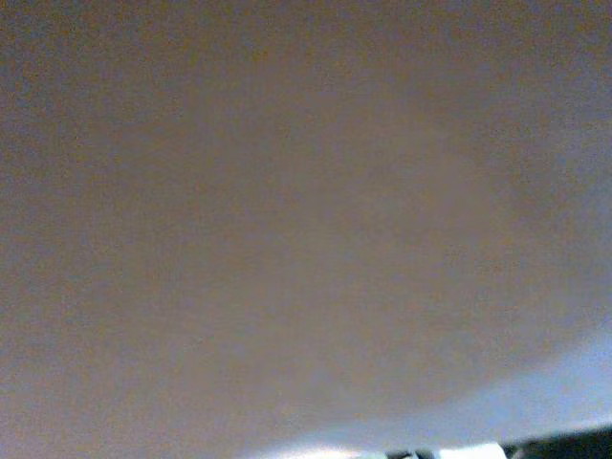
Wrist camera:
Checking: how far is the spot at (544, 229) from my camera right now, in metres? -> 0.119 metres.
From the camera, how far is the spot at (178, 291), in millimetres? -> 124 millimetres.
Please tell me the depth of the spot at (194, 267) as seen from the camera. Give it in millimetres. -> 119 millimetres.
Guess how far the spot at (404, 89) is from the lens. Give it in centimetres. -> 9.5 centimetres.
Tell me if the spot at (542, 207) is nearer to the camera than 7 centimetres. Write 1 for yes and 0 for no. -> 0
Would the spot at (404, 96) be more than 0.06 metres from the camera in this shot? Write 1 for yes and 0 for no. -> 1
